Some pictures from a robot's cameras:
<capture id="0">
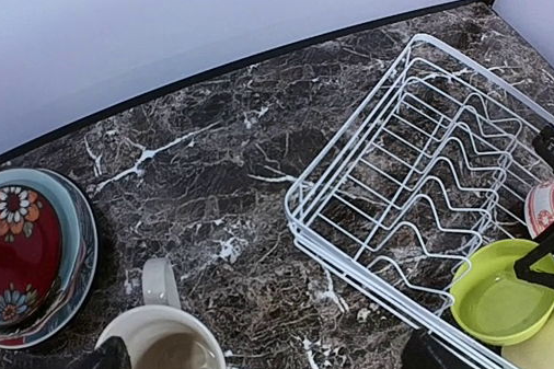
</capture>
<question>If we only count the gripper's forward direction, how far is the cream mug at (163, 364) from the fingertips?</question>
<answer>I'd say 153 millimetres.</answer>
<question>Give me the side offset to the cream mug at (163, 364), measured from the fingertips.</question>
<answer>About 98 millimetres to the left.</answer>
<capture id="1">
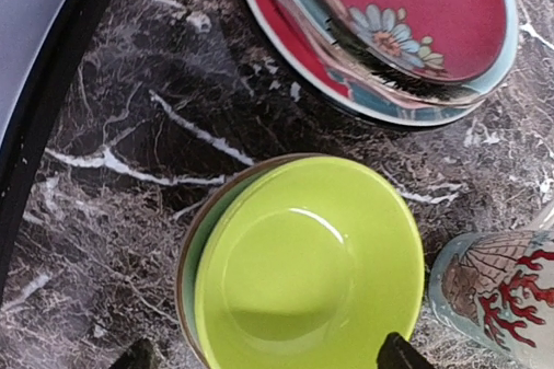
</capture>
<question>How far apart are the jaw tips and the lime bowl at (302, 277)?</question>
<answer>About 93 millimetres straight-line.</answer>
